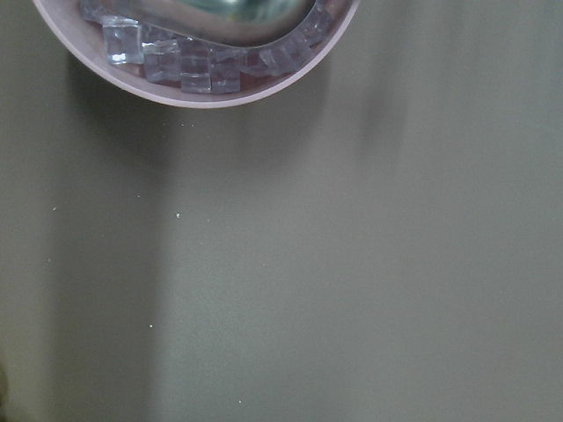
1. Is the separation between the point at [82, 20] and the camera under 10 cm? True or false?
false
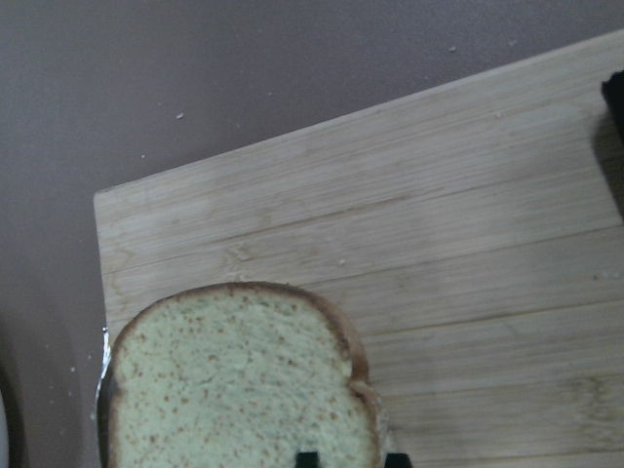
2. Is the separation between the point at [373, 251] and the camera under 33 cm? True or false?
true
